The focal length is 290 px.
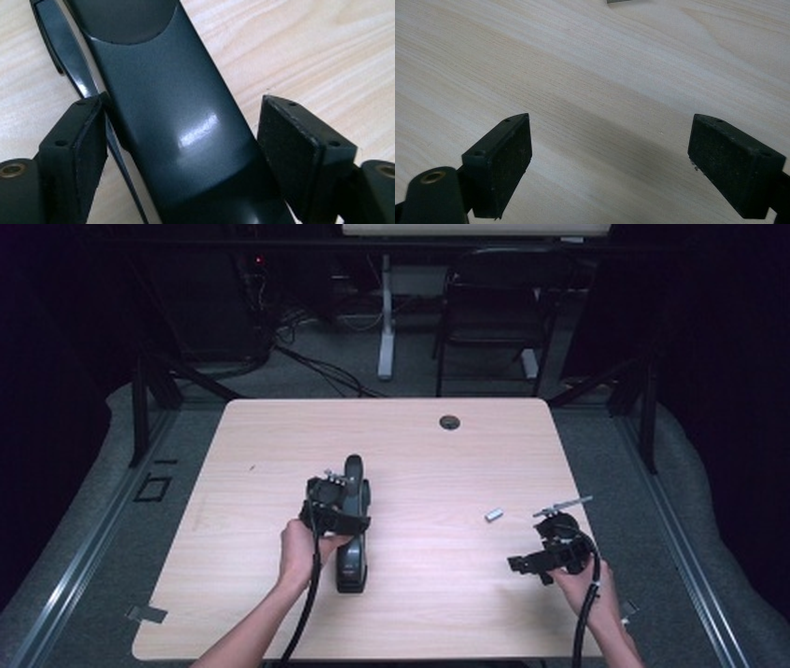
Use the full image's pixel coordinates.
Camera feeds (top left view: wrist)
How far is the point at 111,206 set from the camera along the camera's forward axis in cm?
14.6

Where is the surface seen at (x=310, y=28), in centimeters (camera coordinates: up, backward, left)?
(5.6, -20.7, -7.5)

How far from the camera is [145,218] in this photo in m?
0.15

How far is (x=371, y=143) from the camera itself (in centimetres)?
19.3

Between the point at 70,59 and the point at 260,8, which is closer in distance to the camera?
the point at 70,59

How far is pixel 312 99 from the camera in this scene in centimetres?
19.1

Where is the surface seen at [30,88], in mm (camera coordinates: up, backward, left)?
(13, -150, 93)

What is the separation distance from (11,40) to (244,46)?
141 mm

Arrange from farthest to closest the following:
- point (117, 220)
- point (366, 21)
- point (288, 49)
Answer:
point (366, 21), point (288, 49), point (117, 220)

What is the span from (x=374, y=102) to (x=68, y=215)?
198mm

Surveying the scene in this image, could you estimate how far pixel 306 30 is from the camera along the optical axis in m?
0.20

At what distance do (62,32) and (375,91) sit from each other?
7.84 inches

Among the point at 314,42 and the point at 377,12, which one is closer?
the point at 314,42

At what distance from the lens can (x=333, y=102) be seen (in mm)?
194

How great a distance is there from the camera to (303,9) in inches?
8.26

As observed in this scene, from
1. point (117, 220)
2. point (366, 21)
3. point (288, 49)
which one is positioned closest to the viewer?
point (117, 220)

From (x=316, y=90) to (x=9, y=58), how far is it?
18.6 cm

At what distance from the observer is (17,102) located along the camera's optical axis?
14.7 cm

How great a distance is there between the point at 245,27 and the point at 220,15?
0.02 m

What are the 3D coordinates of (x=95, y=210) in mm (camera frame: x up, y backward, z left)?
(-50, -143, 52)

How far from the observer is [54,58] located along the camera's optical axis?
152 mm

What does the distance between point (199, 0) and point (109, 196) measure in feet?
0.44
